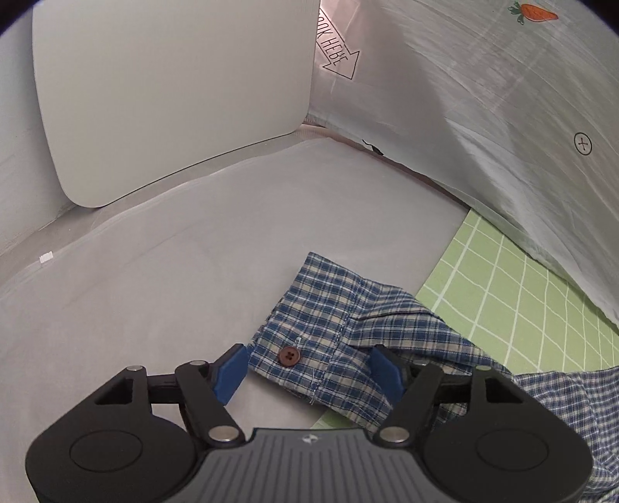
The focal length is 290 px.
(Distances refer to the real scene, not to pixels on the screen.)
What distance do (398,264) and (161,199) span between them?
30.2cm

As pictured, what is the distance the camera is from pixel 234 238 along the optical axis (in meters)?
0.297

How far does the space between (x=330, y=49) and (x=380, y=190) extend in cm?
24.5

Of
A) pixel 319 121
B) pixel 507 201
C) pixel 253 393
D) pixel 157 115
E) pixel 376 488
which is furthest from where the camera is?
pixel 319 121

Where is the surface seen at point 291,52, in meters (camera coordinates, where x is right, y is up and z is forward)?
(-0.024, 0.317, 0.305)

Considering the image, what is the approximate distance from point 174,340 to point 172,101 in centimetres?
26.8

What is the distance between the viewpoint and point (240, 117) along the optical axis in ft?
1.141

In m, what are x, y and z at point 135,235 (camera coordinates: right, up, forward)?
(-0.200, 0.053, 0.287)

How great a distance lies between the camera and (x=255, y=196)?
348 mm

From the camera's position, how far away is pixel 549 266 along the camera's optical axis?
30.7 cm

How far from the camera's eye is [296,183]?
0.376 m

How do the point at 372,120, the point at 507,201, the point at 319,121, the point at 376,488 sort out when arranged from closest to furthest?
the point at 376,488 < the point at 507,201 < the point at 372,120 < the point at 319,121

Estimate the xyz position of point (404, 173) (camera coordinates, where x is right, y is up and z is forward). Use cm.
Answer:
(15.1, 17.1, 41.8)

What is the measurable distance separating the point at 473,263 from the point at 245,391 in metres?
0.287

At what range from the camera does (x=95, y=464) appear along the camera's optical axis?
40 millimetres

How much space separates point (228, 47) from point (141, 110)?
5.01 inches

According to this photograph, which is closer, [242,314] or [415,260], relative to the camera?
[242,314]

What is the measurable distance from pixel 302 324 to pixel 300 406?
6.1 cm

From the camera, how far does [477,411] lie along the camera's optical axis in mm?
63

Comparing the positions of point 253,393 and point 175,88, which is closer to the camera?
point 253,393

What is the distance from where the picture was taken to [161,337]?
0.215 m

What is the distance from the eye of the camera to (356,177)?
403 millimetres

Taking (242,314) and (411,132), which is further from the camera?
(411,132)
